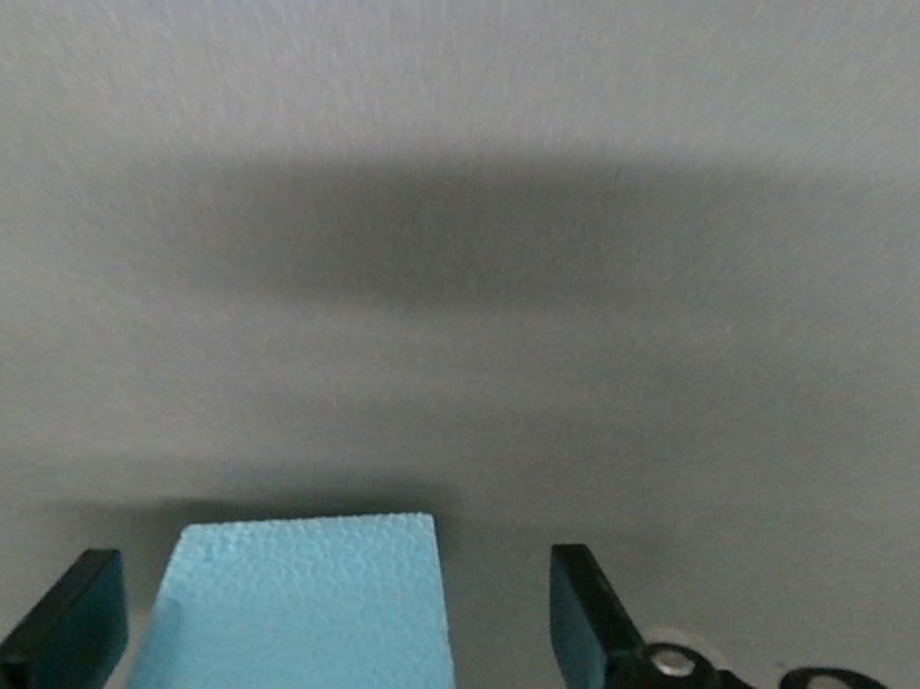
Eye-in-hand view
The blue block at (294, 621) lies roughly 2.8 cm from the fingertips.
